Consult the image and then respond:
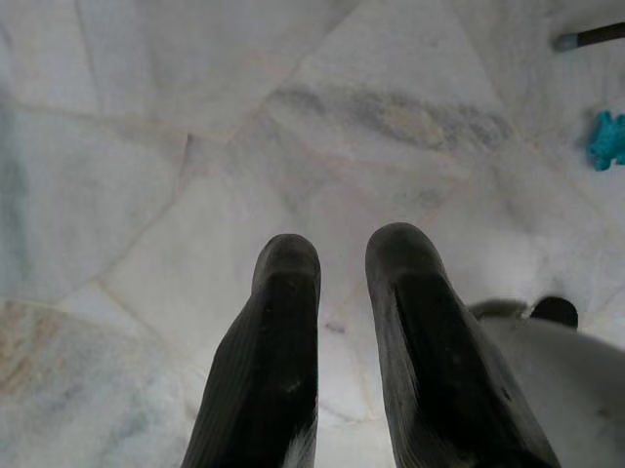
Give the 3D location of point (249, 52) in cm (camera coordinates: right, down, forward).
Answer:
(-10.7, -29.1, 62.3)

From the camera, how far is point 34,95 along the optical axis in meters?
0.635

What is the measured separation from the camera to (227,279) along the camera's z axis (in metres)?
0.630

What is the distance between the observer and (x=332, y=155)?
62.4 centimetres

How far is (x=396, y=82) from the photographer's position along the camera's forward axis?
622 mm

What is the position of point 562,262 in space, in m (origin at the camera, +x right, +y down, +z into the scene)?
(0.387, 0.041, 0.625)

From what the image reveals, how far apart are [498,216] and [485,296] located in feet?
0.418

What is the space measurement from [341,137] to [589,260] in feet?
1.433

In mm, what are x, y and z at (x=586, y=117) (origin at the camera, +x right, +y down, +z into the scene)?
(423, -188, 622)

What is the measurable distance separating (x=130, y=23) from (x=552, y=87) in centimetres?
67.7

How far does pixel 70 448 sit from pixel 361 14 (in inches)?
32.78

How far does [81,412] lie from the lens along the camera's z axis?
2.079 feet

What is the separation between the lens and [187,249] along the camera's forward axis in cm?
63.0

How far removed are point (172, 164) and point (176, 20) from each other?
9.02 inches

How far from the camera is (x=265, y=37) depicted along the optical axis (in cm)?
62.2

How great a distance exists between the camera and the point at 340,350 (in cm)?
62.8

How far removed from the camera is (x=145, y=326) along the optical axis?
2.071 ft

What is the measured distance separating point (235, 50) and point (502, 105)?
0.429 meters
